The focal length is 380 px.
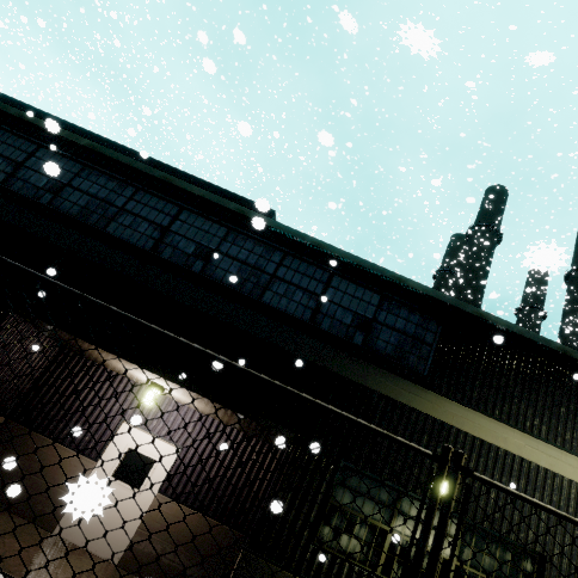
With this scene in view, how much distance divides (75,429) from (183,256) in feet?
14.7

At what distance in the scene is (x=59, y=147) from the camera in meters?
9.88

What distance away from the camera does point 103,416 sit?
8.79 meters

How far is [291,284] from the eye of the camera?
340 inches

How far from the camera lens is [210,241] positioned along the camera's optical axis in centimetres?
905

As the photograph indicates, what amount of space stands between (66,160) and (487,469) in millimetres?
11646

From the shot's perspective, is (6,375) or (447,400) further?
(6,375)

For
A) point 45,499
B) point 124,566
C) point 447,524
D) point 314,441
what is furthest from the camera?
point 45,499

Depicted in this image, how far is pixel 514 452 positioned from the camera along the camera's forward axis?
6992mm

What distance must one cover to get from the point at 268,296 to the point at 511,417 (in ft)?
18.6

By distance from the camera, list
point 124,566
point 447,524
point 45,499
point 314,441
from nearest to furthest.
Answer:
point 447,524, point 314,441, point 124,566, point 45,499

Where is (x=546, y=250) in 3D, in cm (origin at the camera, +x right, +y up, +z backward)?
(61, 9, -89)

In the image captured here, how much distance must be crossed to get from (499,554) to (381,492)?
2347mm

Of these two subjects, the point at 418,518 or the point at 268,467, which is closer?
the point at 418,518

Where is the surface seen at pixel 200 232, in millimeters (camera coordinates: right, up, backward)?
(-2034, 1267, -9159)

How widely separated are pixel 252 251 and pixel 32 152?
19.4 ft

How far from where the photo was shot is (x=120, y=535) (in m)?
7.69

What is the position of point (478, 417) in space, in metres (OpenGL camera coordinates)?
(3.82, -2.60, -7.28)

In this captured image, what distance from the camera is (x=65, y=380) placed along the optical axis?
30.0 feet

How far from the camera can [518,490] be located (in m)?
6.66

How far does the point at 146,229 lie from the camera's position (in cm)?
909

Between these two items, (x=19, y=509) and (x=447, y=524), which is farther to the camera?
(x=19, y=509)

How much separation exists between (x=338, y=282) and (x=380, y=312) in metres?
1.17
